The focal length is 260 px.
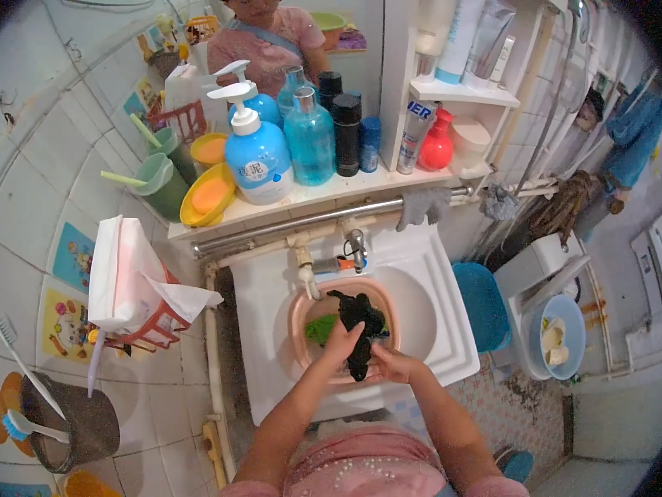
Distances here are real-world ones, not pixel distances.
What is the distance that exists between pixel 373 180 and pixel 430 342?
1.489 ft

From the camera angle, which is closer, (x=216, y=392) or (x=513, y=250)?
(x=216, y=392)

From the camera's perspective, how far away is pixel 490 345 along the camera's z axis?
3.723 feet

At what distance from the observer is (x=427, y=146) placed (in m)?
0.373

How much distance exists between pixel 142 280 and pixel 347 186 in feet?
1.053

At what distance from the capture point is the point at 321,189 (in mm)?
399

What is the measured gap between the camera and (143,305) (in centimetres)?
17.9

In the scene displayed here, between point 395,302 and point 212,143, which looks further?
point 395,302

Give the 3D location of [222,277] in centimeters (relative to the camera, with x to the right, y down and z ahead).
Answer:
(-27.6, 7.1, 60.6)

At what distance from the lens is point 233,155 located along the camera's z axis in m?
0.305

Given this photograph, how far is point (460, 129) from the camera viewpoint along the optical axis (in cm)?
36.8

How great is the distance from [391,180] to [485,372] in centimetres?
135.2

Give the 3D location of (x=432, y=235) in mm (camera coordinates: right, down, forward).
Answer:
(294, -40, 702)

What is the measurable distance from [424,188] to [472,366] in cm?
47.9

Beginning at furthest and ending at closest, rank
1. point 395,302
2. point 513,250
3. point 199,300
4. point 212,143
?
point 513,250 → point 395,302 → point 212,143 → point 199,300

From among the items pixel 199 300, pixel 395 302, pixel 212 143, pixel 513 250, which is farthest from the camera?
pixel 513 250

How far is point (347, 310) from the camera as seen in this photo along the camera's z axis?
513 mm

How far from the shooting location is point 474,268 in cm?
110.4

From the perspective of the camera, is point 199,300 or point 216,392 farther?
point 216,392

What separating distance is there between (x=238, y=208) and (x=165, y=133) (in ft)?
0.628

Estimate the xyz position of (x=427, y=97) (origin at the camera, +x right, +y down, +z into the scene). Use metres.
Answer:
(0.119, -0.184, 0.255)

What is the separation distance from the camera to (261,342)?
598 millimetres

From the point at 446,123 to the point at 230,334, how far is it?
0.642m
